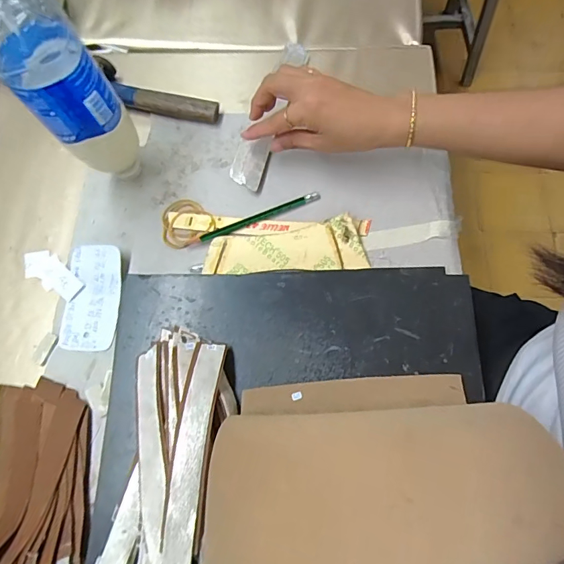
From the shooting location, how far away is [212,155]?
0.469m

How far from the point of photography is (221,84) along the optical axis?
50.5 cm

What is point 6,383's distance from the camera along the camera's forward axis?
40.1 cm

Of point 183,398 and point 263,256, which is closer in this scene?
point 183,398

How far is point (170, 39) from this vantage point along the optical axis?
1.745 feet

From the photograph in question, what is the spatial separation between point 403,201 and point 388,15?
28.7 cm

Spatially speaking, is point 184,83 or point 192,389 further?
point 184,83

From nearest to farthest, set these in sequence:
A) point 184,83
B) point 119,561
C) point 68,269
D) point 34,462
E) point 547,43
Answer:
1. point 119,561
2. point 34,462
3. point 68,269
4. point 184,83
5. point 547,43

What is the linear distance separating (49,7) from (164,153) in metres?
0.191

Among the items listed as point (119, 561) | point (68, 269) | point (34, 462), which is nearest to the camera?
point (119, 561)

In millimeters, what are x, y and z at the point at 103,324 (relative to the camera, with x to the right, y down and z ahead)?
(-172, 41, 412)

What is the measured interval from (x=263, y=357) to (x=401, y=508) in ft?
0.573

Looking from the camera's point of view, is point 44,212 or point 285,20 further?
point 285,20

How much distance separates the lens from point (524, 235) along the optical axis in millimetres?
1224

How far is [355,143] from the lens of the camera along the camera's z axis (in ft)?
1.314

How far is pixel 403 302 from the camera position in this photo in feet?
1.184

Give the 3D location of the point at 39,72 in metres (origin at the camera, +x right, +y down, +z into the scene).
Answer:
(-0.168, -0.146, 0.298)

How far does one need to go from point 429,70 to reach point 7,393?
22.49 inches

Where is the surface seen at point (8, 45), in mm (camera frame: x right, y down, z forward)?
(-180, -155, 283)

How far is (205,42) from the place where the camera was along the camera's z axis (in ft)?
1.736

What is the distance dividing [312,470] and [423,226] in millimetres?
294

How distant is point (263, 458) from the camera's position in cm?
21.8

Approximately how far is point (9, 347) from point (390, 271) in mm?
369
